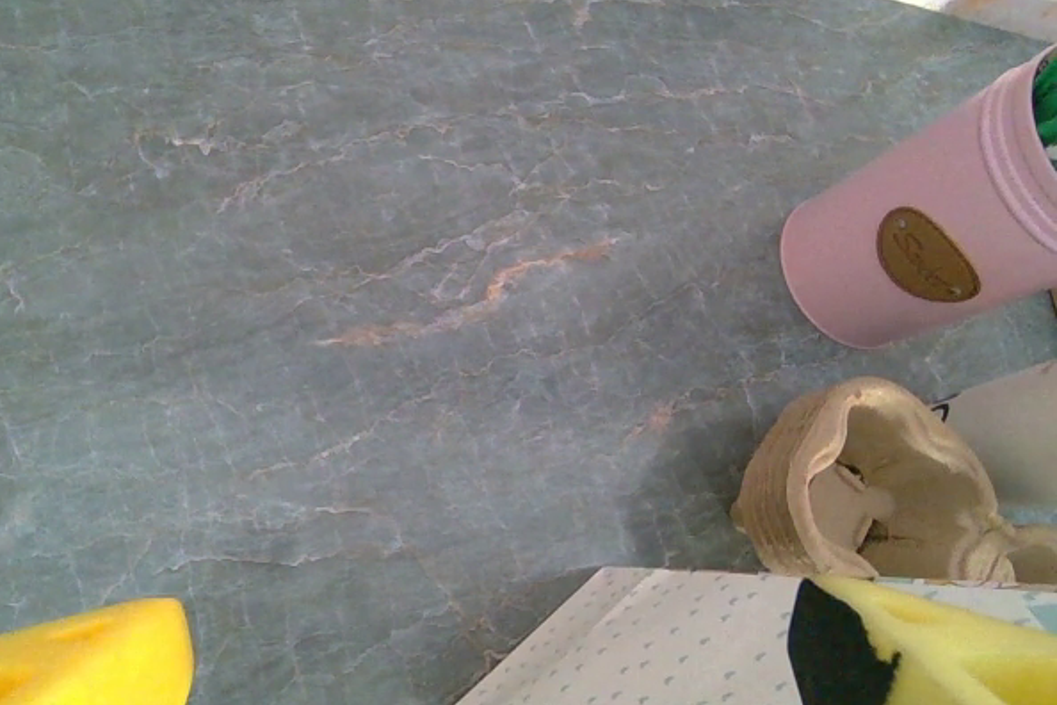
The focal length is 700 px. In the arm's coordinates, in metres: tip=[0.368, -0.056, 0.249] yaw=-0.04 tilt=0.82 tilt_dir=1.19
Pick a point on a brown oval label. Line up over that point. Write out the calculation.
Brown oval label: pixel (920, 259)
Where the gripper would land: (313, 589)
Gap right in the image ≈ 0.281 m
Gap up in the image ≈ 0.156 m
Image right, in the arm's axes = (cos(yaw), sin(yaw)) = (cos(-0.04), sin(-0.04)) = (0.999, -0.040)
Image up, in the arm's axes = (-sin(yaw), cos(yaw)) = (0.040, 0.999)
Move = gap right × image right + gap up × image up = 0.281 × (0.999, -0.040) + 0.156 × (0.040, 0.999) = (0.287, 0.145) m
New position = tip + move = (0.368, -0.056) + (0.287, 0.145) = (0.655, 0.089) m
Distance to move = √(0.287² + 0.145²) = 0.322 m
Lined up before the move (within 0.02 m)? 0.322 ≥ 0.02, so no
